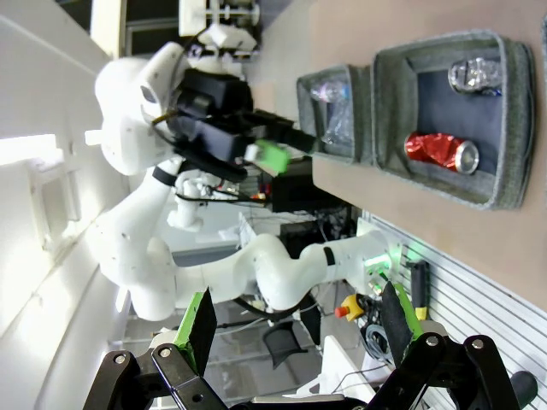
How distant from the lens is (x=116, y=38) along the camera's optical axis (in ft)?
14.266

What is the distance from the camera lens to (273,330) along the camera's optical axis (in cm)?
278.4

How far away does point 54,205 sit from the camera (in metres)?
2.352

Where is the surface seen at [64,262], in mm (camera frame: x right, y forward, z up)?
(-1987, 2413, -486)

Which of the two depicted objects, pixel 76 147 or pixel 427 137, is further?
pixel 76 147

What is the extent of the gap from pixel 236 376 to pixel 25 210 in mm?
2718

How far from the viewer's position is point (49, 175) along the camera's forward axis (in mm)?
2291

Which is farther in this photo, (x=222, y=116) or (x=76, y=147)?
(x=76, y=147)

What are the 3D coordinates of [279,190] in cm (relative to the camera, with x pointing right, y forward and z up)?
(1.2, 188.9, 12.0)

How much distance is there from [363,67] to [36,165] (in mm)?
2645

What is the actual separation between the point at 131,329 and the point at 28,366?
2.346m

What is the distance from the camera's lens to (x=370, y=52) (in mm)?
617

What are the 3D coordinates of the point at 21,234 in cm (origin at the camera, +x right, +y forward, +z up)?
(-187.1, 172.9, -17.5)

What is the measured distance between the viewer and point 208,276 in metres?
0.736

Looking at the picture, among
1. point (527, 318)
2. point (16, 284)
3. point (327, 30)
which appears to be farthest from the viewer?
point (16, 284)

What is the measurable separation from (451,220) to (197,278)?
567 mm

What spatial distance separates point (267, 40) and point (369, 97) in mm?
3738

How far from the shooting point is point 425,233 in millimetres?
533

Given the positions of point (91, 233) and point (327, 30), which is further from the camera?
point (91, 233)

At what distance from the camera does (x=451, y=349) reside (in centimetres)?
10.0

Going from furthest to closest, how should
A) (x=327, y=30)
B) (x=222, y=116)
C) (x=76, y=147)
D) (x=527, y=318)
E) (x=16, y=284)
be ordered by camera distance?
(x=76, y=147)
(x=16, y=284)
(x=327, y=30)
(x=527, y=318)
(x=222, y=116)

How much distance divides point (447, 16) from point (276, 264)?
660 millimetres

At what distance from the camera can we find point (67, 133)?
2.730m
